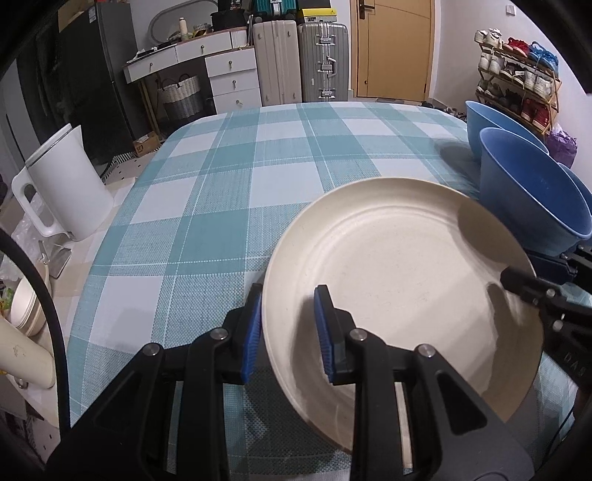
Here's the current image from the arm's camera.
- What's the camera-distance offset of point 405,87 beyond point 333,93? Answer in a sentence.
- That's about 54.8 cm.
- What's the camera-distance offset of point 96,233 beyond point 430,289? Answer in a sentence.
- That's about 29.4 cm.
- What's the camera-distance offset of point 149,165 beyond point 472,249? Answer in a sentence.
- That's about 24.1 cm.
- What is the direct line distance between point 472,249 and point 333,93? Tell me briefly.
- Roughly 215.7 cm in a straight line.
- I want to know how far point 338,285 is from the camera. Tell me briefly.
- Close to 15.6 cm.
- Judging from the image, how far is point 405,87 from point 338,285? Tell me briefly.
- ~343.9 cm
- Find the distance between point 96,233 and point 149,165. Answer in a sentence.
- They're about 26.3 cm apart.
